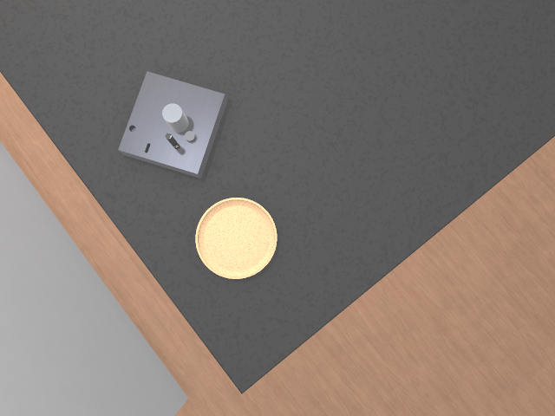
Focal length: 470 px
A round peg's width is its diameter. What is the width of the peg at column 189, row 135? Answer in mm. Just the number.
17

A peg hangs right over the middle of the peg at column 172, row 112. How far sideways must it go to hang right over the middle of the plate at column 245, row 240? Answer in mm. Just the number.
215

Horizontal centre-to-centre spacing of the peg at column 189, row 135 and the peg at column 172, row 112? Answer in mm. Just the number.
32

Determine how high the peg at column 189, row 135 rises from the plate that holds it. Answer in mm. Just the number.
10

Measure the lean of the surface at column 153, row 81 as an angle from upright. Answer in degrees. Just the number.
90

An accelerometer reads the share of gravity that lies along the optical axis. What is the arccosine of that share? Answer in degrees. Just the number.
8

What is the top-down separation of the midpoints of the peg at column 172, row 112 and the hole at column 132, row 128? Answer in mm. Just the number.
79

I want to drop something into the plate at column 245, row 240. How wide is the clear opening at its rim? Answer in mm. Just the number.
130

